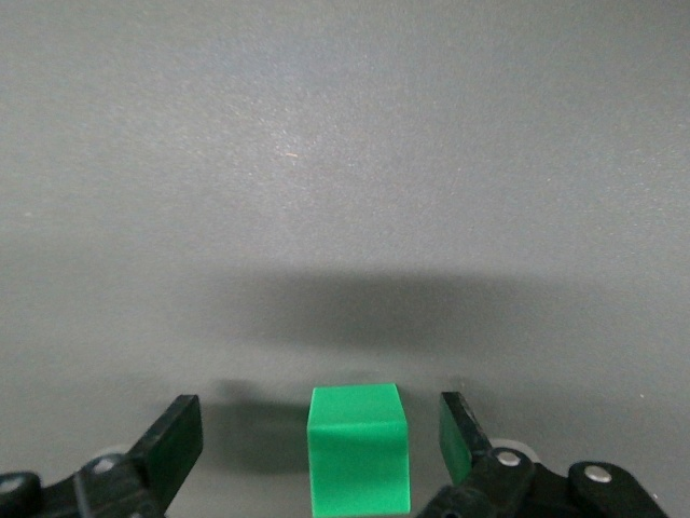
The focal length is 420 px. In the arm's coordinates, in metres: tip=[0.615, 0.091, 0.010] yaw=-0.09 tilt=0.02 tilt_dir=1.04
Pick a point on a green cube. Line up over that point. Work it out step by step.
Green cube: at (358, 451)
Going straight down, the gripper lands at: (322, 421)
Offset right in the image ~ 0.014 m
Offset up in the image ~ -0.001 m
Image right, in the arm's axes = (cos(yaw), sin(yaw)) = (cos(-0.09), sin(-0.09)) = (0.996, -0.090)
Image up, in the arm's axes = (-sin(yaw), cos(yaw)) = (0.090, 0.996)
Move = offset right * image right + offset up * image up = 0.014 * (0.996, -0.090) + (-0.001) * (0.090, 0.996) = (0.014, -0.002) m
Goal = tip + move = (0.615, 0.091) + (0.014, -0.002) = (0.629, 0.089) m
Length of the move = sqrt(0.014**2 + (-0.002)**2) = 0.014 m
Lined up before moving (within 0.02 m)? 0.014 < 0.02, so yes
